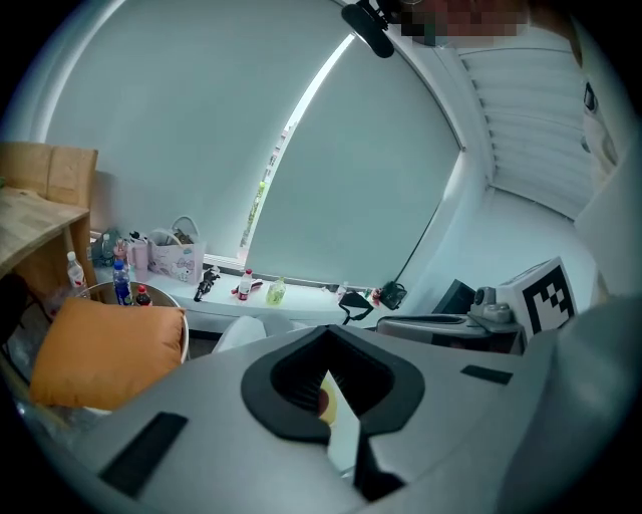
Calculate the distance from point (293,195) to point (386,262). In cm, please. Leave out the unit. 116.3
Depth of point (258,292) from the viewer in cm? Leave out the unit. 96.2
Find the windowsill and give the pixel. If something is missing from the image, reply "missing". (226,298)
